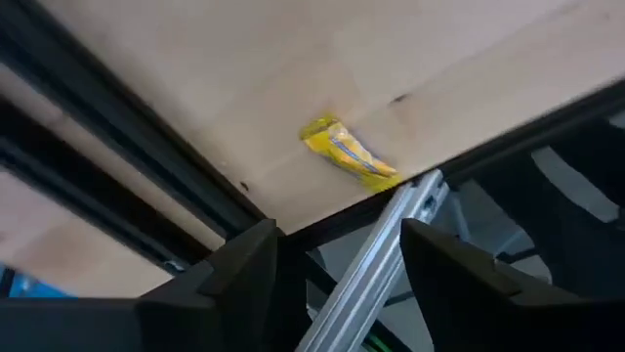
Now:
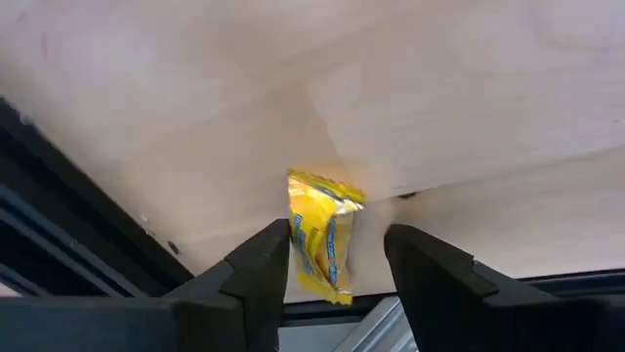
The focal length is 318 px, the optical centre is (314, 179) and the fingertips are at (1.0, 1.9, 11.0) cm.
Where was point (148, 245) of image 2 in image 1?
[227, 186]
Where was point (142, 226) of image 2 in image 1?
[220, 172]
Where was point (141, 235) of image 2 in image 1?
[221, 178]
